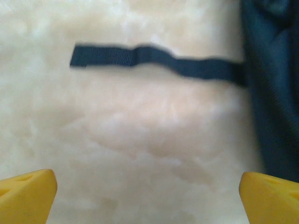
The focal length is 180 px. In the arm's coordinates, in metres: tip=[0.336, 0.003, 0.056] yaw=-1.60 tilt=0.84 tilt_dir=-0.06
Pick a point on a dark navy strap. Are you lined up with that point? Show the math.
Dark navy strap: pixel (154, 60)
Going straight down, the gripper lands at: (145, 182)
Error right in the image ~ 0.007 m
Error up in the image ~ 0.100 m
Image right, in the arm's axes = (cos(yaw), sin(yaw)) = (cos(-1.60), sin(-1.60)) = (-0.029, -1.000)
Image up, in the arm's axes = (-sin(yaw), cos(yaw)) = (1.000, -0.029)
Move = error right * image right + error up * image up = 0.007 * (-0.029, -1.000) + 0.100 * (1.000, -0.029) = (0.100, -0.010) m
Target = tip + move = (0.336, 0.003) + (0.100, -0.010) = (0.436, -0.007) m
Length of the move = sqrt(0.100**2 + (-0.010)**2) = 0.100 m
Lined up (within 0.02 m)? 0.100 >= 0.02, so no
